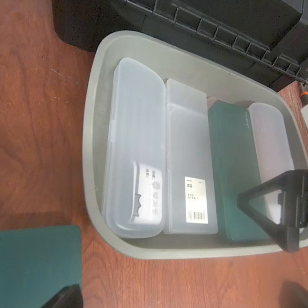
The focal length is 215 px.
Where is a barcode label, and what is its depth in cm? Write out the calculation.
Pixel: (196, 201)
Opposite edges: (195, 178), (197, 223)
Apparent span = √((197 - 195)² + (223 - 178)²) = 45 px
Physical span ≈ 5.5 cm
Depth = focal length · physical span / apparent span = 215 · 5.5 / 45 = 26.3 cm
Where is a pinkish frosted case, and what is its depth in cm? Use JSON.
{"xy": [269, 139], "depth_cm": 35.6}
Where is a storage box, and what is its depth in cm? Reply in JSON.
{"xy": [179, 251], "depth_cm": 20.8}
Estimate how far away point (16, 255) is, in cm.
18.1
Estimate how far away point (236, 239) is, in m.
0.269
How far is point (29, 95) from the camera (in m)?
0.248
